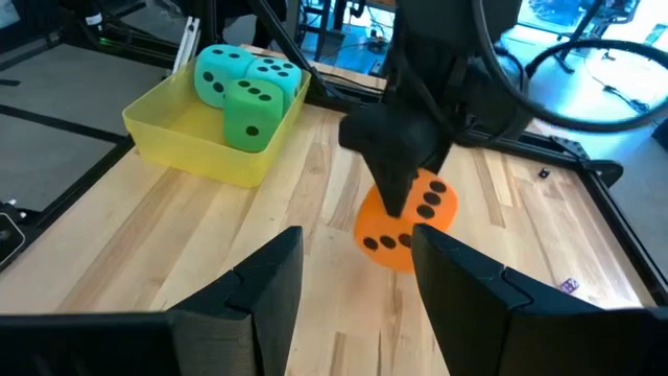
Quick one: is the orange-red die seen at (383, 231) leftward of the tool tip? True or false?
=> False.
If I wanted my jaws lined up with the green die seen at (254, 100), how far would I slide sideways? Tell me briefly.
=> Approximately 0.114 meters to the left.
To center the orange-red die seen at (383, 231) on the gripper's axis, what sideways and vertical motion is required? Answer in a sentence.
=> Move the gripper 0.037 meters to the right and 0.093 meters down.
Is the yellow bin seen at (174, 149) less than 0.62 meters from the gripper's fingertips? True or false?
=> True.
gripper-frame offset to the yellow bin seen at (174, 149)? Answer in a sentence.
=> You'd move 0.209 meters to the left, 0.050 meters down and 0.319 meters forward.
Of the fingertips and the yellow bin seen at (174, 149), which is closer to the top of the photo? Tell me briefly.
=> The yellow bin seen at (174, 149) is nearer the top of the photo than the fingertips.
